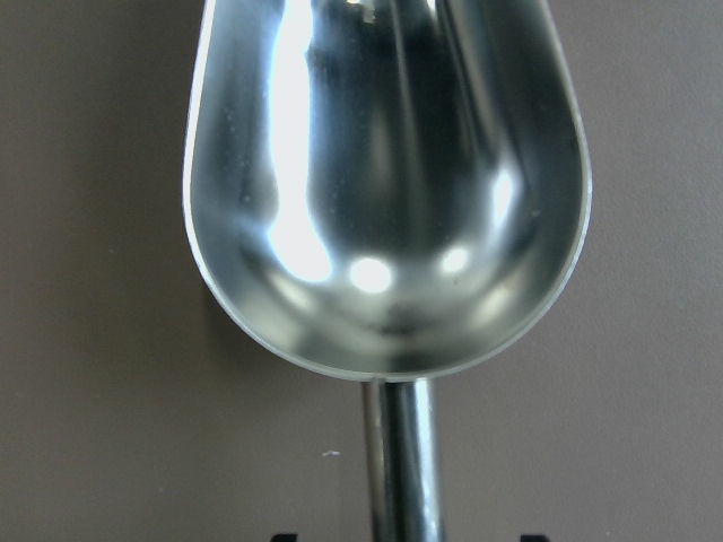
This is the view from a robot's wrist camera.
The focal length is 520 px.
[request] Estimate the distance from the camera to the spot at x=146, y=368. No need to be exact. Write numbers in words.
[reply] Seven inches.
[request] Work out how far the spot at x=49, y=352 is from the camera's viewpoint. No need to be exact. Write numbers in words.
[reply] Seven inches.
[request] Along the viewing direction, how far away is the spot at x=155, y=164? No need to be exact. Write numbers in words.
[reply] Seven inches.
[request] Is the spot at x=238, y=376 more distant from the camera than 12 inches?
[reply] No.
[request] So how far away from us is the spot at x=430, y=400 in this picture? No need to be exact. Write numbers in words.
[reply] Seven inches.
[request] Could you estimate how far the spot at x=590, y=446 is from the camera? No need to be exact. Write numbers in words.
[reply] Seven inches.
